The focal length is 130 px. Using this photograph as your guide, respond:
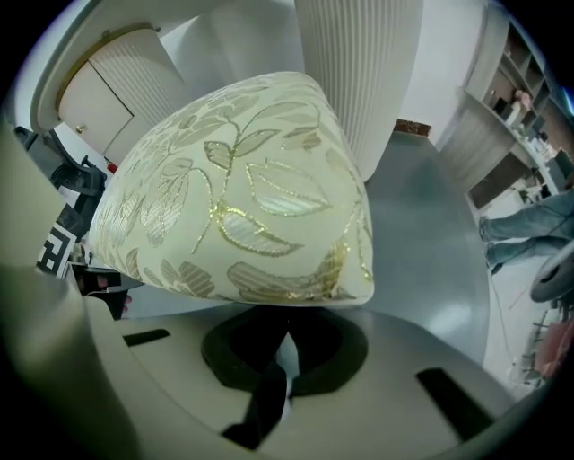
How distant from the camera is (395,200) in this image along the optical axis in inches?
17.82

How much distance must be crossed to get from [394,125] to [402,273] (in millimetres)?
463

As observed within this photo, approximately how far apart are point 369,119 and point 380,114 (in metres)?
0.032

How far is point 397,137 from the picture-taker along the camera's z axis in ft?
1.854

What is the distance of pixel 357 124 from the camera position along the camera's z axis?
263mm

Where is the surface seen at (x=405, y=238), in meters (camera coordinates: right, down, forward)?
(0.427, 0.041, 0.399)

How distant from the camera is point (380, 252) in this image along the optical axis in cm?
40.3

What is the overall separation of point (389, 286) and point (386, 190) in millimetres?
365

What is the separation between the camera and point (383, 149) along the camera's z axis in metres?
0.350

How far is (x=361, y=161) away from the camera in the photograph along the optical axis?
0.369 meters

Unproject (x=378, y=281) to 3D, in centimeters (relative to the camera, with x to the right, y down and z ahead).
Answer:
(29.2, 17.7, 37.4)

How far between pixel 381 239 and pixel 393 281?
0.488 ft

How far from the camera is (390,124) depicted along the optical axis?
10.11 inches

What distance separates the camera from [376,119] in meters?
0.242

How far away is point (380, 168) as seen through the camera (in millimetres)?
510

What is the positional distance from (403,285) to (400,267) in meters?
0.062

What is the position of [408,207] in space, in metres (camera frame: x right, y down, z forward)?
(0.482, -0.077, 0.433)

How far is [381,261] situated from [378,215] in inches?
6.73
